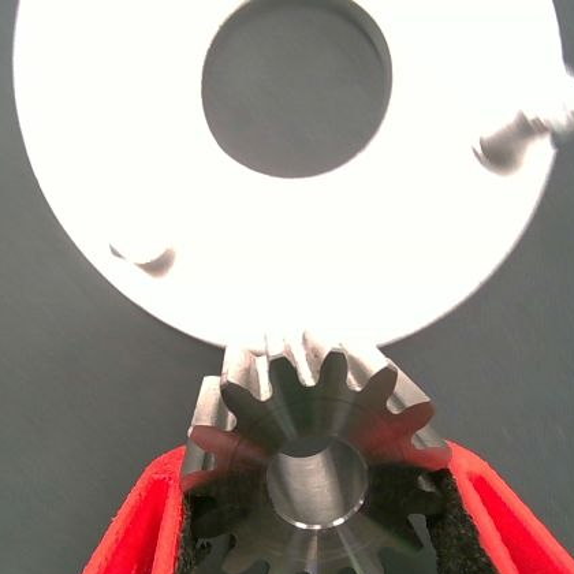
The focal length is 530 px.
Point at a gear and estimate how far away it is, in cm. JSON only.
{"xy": [312, 472], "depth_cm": 9.0}
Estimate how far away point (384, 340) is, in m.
0.14
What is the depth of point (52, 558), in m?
0.14
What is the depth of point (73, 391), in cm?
14.1
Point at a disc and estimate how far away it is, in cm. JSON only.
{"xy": [151, 178], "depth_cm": 13.4}
